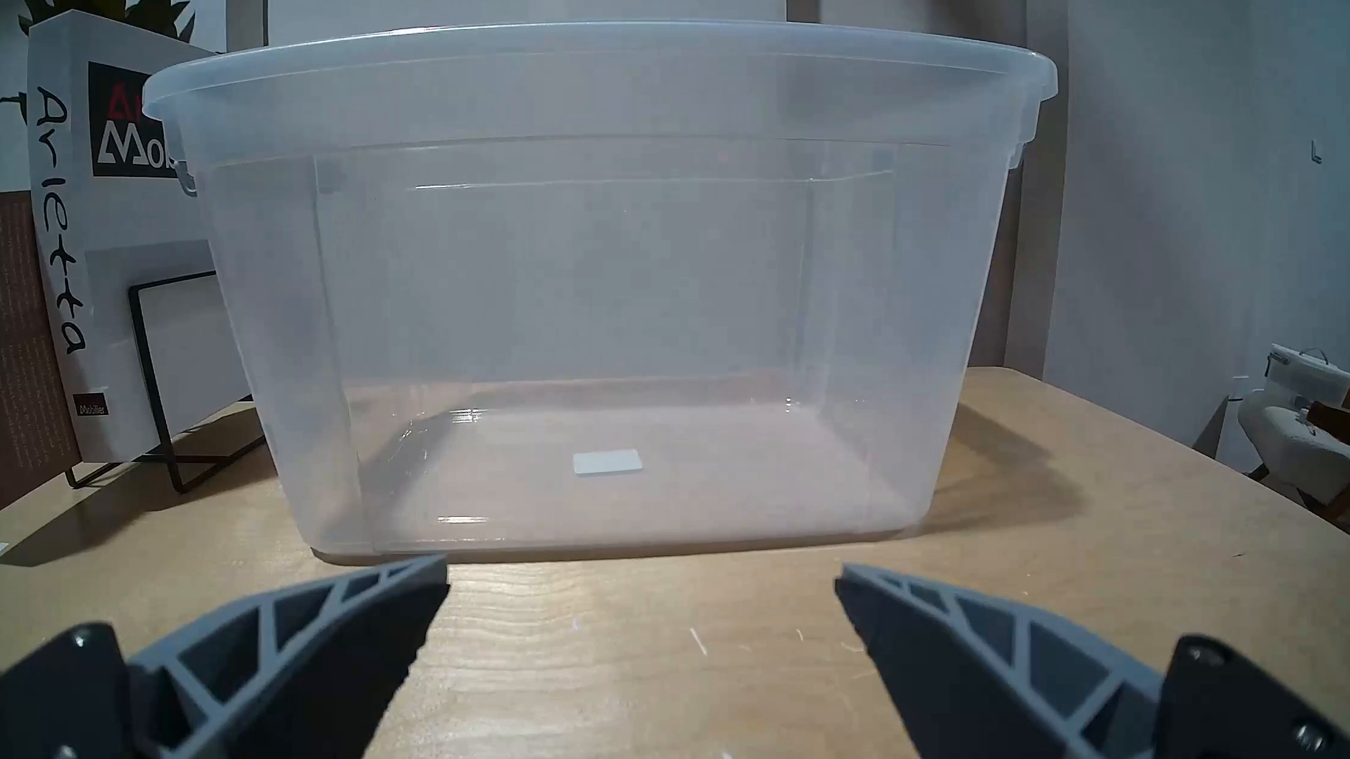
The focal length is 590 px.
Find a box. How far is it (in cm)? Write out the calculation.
Position in the image: (588, 306)
Opposite edges: (596, 21), (625, 554)
Size in the image = √((625 - 596)² + (554 - 21)²) = 534 px
Actual size ≈ 23.0 cm
Distance from the camera = focal length × actual size / size in the image = 590 × 23.0 / 534 = 25.4 cm
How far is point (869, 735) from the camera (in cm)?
18.0
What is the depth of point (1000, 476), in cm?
36.1
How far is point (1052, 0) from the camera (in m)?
1.34
